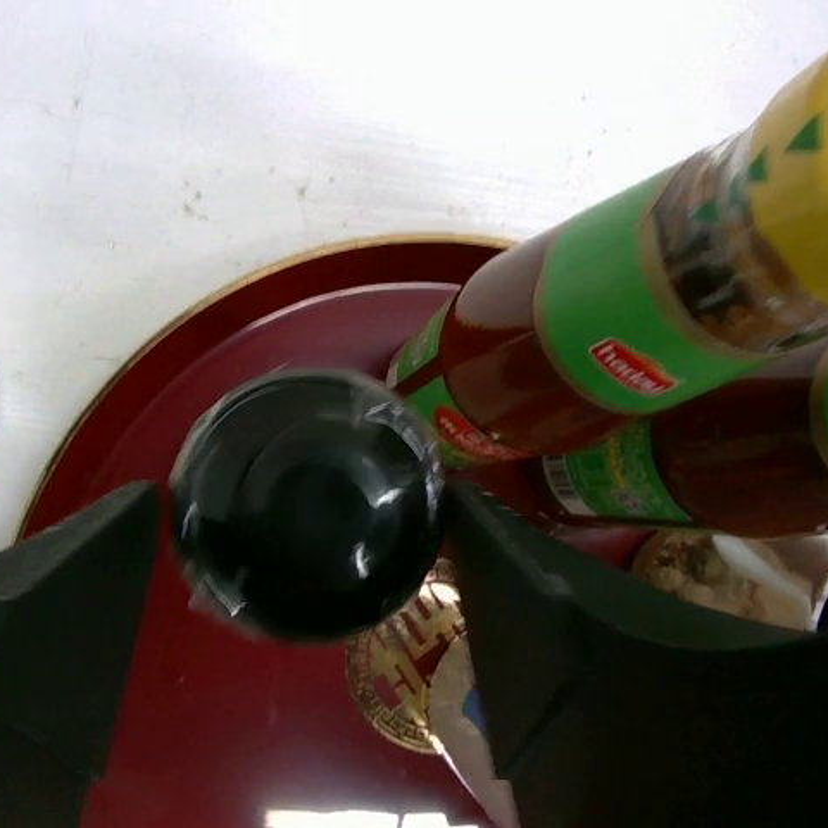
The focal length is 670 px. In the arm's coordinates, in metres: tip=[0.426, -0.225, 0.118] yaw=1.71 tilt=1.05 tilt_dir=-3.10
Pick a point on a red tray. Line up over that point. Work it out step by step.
Red tray: pixel (237, 732)
Where the gripper would land: (300, 498)
Gap right in the picture ≈ -0.010 m
Gap up in the picture ≈ -0.077 m
Picture right, in the arm's axes = (cos(yaw), sin(yaw)) = (cos(1.71), sin(1.71)) = (-0.139, 0.990)
Picture up, in the arm's axes = (-sin(yaw), cos(yaw)) = (-0.990, -0.139)
Move = gap right × picture right + gap up × picture up = -0.010 × (-0.139, 0.990) + (-0.077) × (-0.990, -0.139) = (0.078, 0.001) m
Target = tip + move = (0.426, -0.225) + (0.078, 0.001) = (0.504, -0.224) m
Distance to move = √(0.078² + 0.001²) = 0.078 m
Lined up before the move (within 0.02 m)? 0.078 ≥ 0.02, so no
